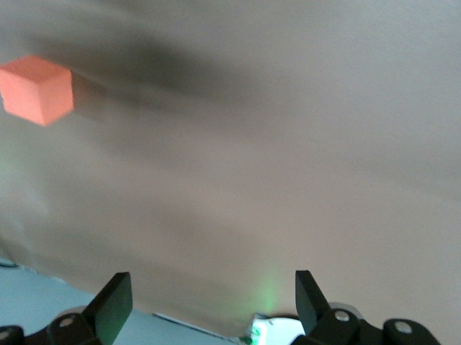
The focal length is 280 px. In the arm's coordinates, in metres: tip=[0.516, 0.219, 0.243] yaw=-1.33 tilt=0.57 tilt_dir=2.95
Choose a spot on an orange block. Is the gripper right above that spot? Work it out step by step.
Orange block: at (36, 85)
Where the gripper would land: (271, 110)
Offset right in the image ~ -0.285 m
Offset up in the image ~ 0.032 m
Image right, in the arm's axes = (cos(yaw), sin(yaw)) = (cos(-1.33), sin(-1.33)) = (0.238, -0.971)
Image up, in the arm's axes = (-sin(yaw), cos(yaw)) = (0.971, 0.238)
Move = offset right * image right + offset up * image up = -0.285 * (0.238, -0.971) + 0.032 * (0.971, 0.238) = (-0.037, 0.284) m
Target = tip + move = (0.516, 0.219) + (-0.037, 0.284) = (0.479, 0.503) m
Distance to move = sqrt((-0.037)**2 + 0.284**2) = 0.286 m
Lined up (within 0.02 m)? 0.286 >= 0.02, so no
